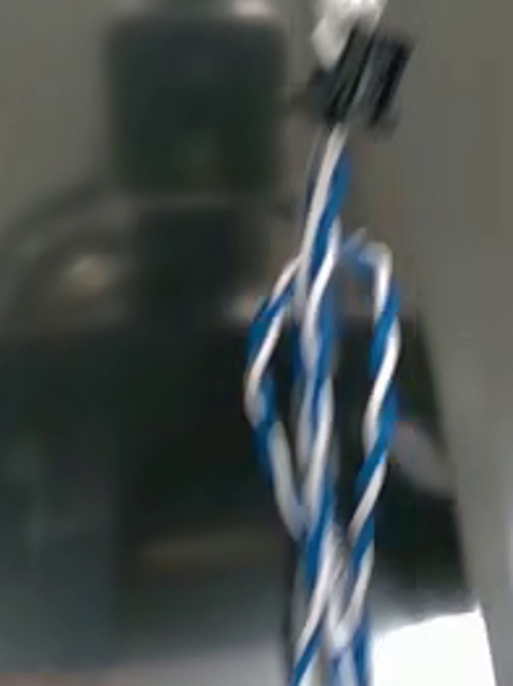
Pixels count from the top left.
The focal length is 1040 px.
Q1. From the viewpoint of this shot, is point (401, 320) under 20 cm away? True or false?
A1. True

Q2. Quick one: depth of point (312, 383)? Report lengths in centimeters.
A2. 11.7 cm

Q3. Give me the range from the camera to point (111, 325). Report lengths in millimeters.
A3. 116 mm

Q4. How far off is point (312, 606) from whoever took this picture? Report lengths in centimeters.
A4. 12.6 cm

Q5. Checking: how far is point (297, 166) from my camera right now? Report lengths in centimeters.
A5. 11.3 cm

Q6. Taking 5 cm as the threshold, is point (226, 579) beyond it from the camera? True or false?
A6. True

